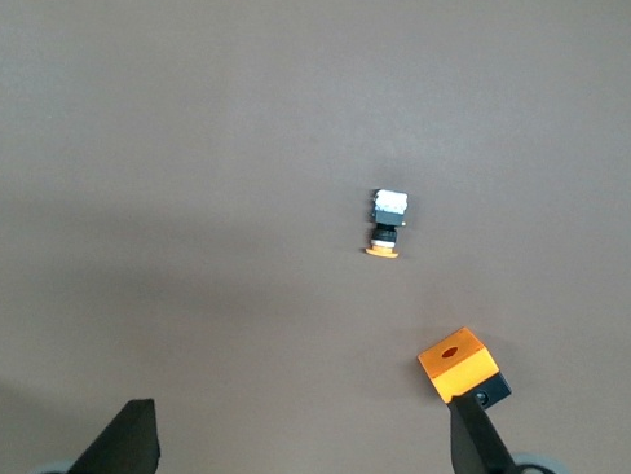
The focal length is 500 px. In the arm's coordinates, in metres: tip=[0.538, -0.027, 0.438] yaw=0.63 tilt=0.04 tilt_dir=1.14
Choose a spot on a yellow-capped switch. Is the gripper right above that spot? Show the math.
Yellow-capped switch: pixel (458, 364)
Spot straight below the gripper: (312, 237)
Error right in the picture ≈ 0.162 m
Error up in the picture ≈ -0.136 m
Picture right, in the arm's axes = (cos(yaw), sin(yaw)) = (cos(0.63), sin(0.63)) = (0.808, 0.589)
Picture up, in the arm's axes = (-sin(yaw), cos(yaw)) = (-0.589, 0.808)
Move = error right × picture right + error up × picture up = 0.162 × (0.808, 0.589) + (-0.136) × (-0.589, 0.808) = (0.211, -0.014) m
Target = tip + move = (0.538, -0.027) + (0.211, -0.014) = (0.749, -0.041) m
Distance to move = √(0.211² + (-0.014)²) = 0.211 m
Lined up (within 0.02 m)? 0.211 ≥ 0.02, so no
